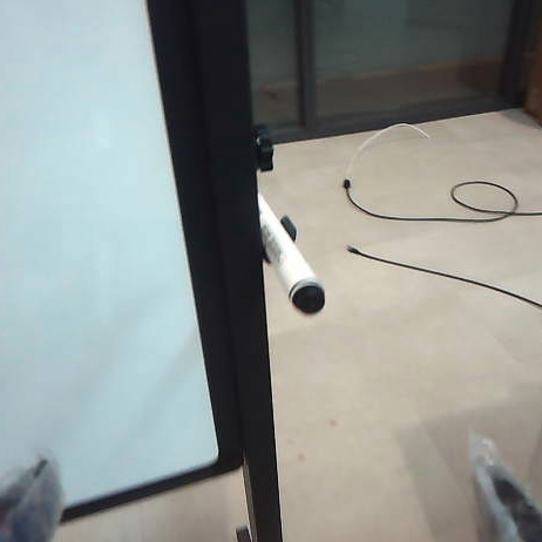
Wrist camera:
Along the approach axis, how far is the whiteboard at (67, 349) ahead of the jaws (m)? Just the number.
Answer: 0.148
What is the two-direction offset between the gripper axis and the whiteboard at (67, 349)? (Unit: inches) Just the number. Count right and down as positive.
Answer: -4.8, 4.1
